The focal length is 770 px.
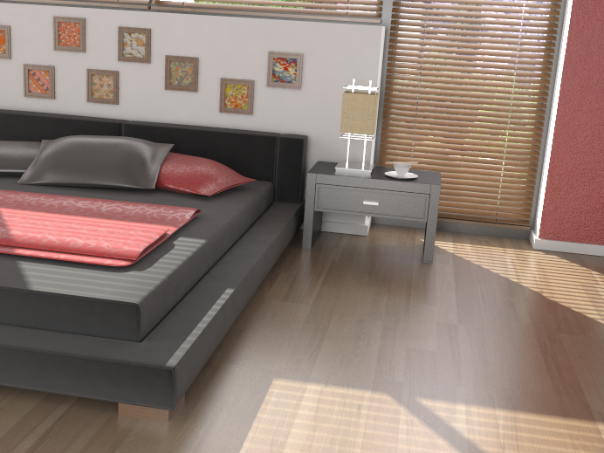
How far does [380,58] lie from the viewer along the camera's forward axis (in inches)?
176

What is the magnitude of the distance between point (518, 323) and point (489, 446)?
1.11 metres

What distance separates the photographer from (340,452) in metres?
2.22

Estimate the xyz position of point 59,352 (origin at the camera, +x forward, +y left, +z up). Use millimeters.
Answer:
(2299, 723, -375)

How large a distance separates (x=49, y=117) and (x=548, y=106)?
9.61 feet

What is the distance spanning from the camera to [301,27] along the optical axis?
4.36 metres

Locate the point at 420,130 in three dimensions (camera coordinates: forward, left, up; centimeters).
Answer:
(468, -71, 58)

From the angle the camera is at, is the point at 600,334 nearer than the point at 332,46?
Yes

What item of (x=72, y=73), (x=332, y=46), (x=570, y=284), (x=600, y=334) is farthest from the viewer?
(x=72, y=73)

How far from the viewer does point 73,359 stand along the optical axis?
2.29 m

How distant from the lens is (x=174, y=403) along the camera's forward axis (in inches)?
89.4

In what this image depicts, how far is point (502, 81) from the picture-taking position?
4579 millimetres

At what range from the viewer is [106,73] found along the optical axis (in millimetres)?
4596

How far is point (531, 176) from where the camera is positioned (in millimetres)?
4627

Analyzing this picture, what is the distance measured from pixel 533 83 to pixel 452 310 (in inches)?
68.1

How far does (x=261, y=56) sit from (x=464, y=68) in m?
1.19

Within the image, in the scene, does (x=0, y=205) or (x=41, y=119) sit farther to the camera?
(x=41, y=119)

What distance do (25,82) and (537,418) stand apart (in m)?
3.61

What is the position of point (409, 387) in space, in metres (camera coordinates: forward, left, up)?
(2.65, -0.37, -0.55)

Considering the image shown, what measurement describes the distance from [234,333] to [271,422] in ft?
2.29

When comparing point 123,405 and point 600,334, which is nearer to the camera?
point 123,405

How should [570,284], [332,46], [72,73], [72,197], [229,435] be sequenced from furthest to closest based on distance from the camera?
[72,73]
[332,46]
[570,284]
[72,197]
[229,435]

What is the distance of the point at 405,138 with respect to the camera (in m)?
4.68
